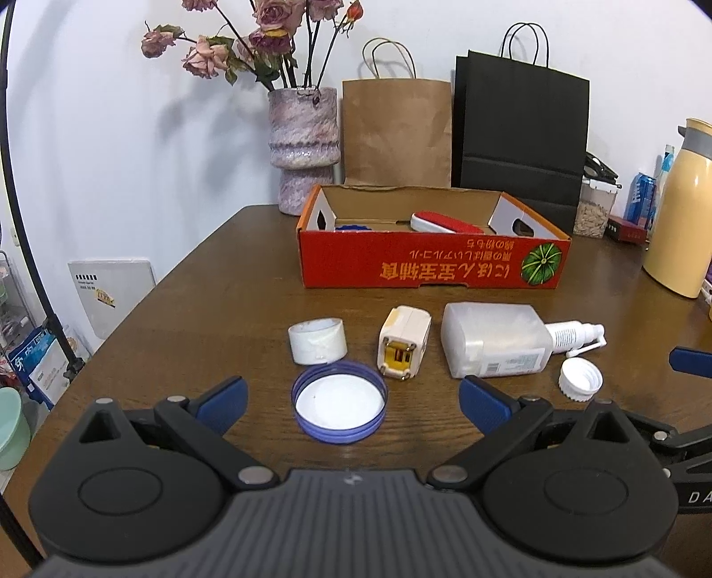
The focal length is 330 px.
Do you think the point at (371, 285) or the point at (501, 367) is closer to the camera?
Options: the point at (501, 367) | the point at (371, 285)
the point at (501, 367)
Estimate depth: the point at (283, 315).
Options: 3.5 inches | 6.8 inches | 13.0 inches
13.0 inches
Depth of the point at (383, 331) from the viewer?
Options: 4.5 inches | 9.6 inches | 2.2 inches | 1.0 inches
9.6 inches
